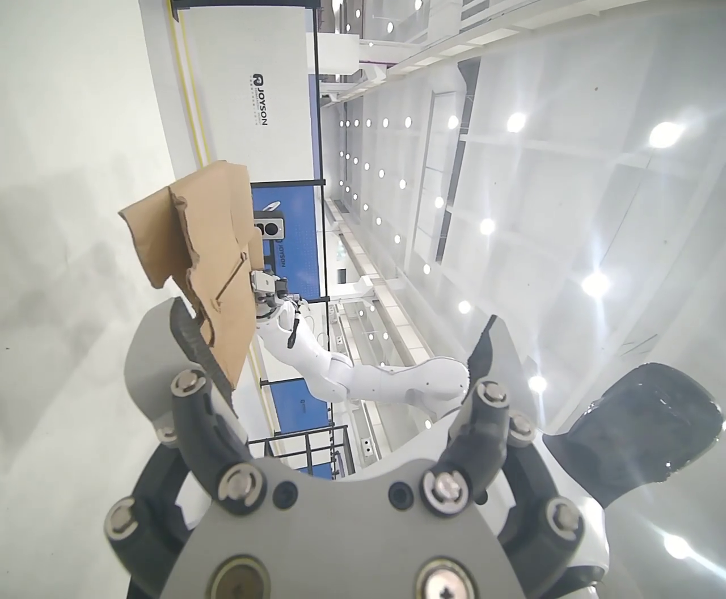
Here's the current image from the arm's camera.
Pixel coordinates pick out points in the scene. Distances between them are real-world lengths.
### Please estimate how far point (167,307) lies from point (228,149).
3.05m

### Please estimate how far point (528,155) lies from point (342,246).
4.66m

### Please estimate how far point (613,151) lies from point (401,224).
4.27m

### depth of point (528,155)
I'd estimate 3.77m.

